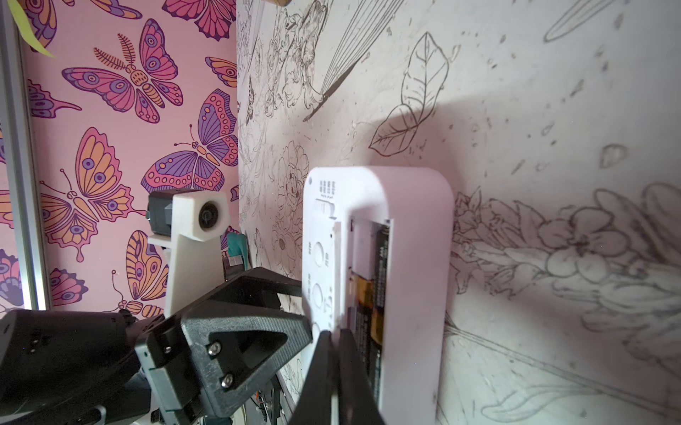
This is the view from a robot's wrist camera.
| the alarm seen at [416, 257] range from camera | 10.2 cm |
| the point at [113, 315] z distance from camera | 19.0 cm |
| range to the point at [389, 188] | 9.5 cm |
| the point at [562, 279] camera depth | 8.1 cm |
| distance from camera to the point at [123, 398] | 20.8 cm |
| the point at [565, 347] vs the point at [284, 14] farther | the point at [284, 14] |
| depth reading for the point at [63, 49] | 47.7 cm |
| line length the point at [123, 398] to the alarm seen at [416, 257] | 27.7 cm |
